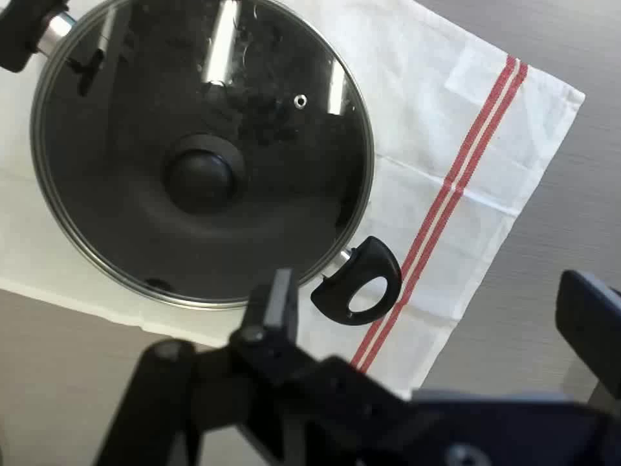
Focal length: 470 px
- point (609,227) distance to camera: 48cm
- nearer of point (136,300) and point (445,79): point (445,79)
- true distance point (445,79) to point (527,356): 33cm
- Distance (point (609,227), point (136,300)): 50cm
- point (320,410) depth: 9cm
